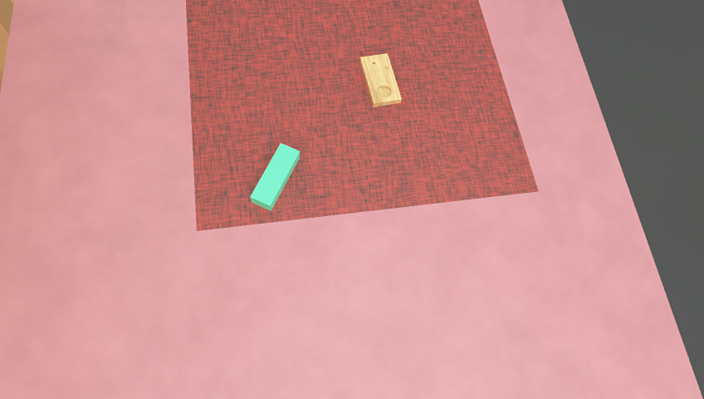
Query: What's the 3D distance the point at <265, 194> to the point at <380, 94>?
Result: 0.240 m.
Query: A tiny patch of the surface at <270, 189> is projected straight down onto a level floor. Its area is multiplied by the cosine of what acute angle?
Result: 0°.
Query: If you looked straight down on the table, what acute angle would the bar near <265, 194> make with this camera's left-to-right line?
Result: 67°.
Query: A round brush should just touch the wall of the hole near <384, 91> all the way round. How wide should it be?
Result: 0.022 m.
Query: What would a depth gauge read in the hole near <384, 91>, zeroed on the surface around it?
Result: 0.006 m.
